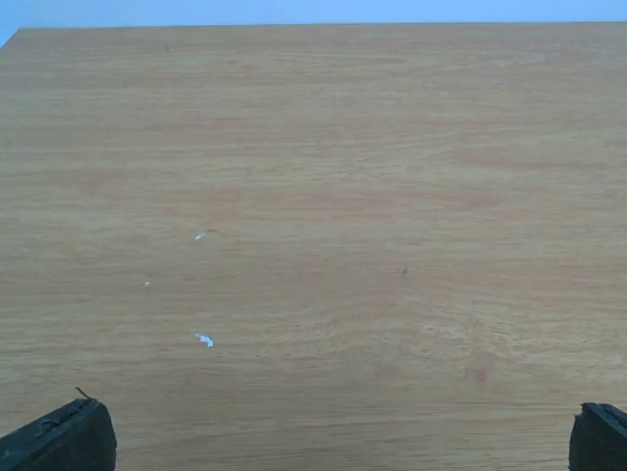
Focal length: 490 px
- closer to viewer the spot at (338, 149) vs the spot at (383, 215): spot at (383, 215)
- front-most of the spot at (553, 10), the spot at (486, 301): spot at (486, 301)
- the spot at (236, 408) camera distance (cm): 18.3
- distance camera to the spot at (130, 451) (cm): 17.3
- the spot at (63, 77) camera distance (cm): 37.1
